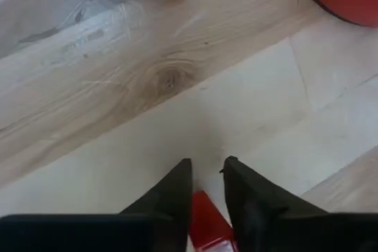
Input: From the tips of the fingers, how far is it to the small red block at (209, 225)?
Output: Around 2.6 centimeters, I'd say.
